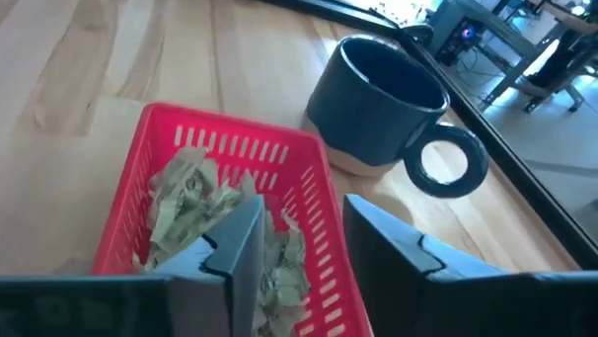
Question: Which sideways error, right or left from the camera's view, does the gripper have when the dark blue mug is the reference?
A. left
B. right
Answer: A. left

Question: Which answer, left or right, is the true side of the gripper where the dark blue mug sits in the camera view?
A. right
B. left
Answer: A. right

